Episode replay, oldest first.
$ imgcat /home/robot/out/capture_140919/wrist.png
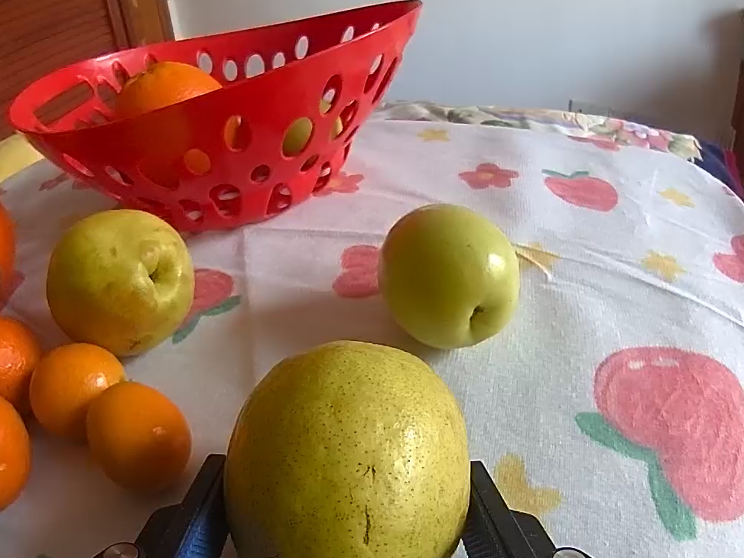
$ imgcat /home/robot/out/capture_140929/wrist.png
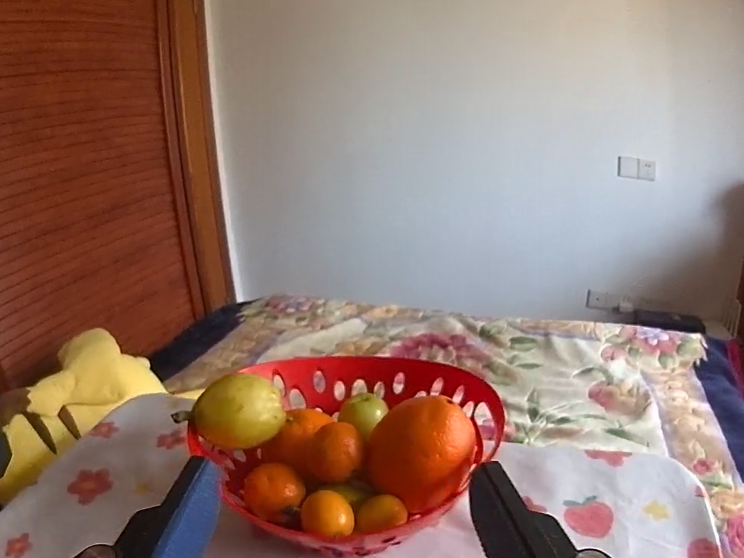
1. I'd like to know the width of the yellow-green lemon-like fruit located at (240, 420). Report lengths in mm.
73 mm
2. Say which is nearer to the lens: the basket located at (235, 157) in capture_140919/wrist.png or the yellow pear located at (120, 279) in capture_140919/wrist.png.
the yellow pear
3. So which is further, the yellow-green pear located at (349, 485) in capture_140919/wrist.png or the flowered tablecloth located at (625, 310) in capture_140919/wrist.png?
the flowered tablecloth
